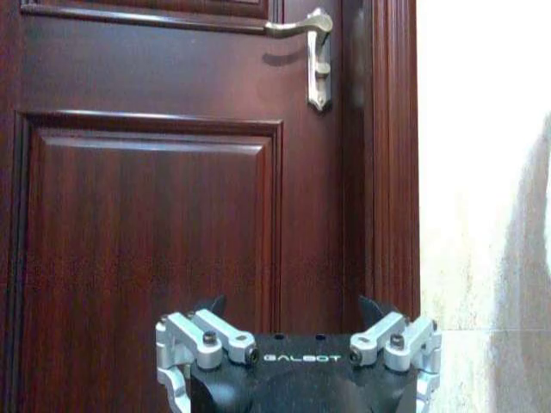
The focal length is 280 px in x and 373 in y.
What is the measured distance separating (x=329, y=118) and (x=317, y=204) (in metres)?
0.12

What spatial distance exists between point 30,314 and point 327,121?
0.56 m

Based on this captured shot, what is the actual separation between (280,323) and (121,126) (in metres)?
0.38

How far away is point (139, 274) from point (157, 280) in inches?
1.15

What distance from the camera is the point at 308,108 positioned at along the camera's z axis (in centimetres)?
51.4

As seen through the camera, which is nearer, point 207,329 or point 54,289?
point 207,329

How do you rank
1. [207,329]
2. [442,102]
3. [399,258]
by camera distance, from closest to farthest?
1. [207,329]
2. [399,258]
3. [442,102]

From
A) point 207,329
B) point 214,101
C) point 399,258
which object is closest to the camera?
point 207,329

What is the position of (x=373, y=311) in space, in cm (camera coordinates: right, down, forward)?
(6.1, 5.1, 18.1)

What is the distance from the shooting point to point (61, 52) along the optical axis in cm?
47.5

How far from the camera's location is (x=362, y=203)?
0.43 m

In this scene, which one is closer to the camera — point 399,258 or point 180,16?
point 399,258

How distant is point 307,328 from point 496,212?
0.34 meters

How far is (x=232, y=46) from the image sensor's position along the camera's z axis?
1.662 ft

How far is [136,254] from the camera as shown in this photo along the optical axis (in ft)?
1.55

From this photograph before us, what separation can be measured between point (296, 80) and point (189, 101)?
19.4cm

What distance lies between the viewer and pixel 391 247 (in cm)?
40.7

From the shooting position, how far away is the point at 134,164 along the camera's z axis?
479 millimetres

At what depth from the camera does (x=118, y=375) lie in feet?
1.52

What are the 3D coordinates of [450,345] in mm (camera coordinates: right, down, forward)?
(260, 156, 420)

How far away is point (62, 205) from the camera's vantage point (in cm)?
46.4

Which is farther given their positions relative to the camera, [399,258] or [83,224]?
[83,224]

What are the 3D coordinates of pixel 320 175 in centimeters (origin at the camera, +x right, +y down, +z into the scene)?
(7.5, -4.5, 51.0)
